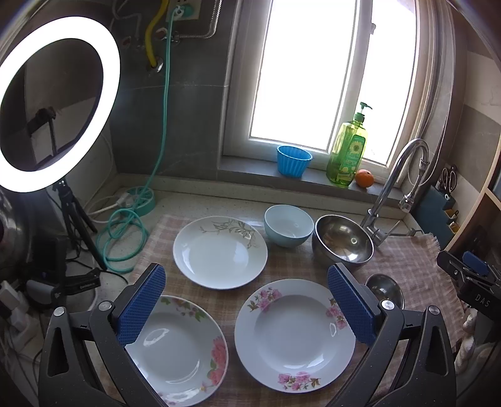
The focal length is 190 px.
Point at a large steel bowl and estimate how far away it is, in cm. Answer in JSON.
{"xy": [338, 240], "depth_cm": 39.1}
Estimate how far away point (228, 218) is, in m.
0.428
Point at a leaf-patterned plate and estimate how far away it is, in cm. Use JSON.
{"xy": [219, 252], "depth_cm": 38.2}
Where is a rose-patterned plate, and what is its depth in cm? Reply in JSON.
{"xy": [294, 339], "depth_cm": 24.9}
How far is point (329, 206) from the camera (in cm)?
60.1
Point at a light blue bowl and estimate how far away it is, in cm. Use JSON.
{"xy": [293, 160], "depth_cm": 52.8}
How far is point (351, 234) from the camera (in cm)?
39.6
